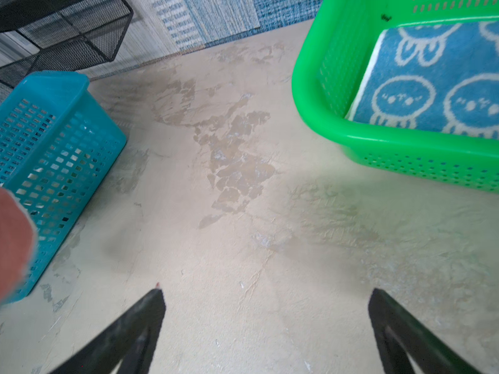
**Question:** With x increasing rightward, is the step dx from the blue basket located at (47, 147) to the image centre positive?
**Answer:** yes

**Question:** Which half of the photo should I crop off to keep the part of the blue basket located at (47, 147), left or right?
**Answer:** right

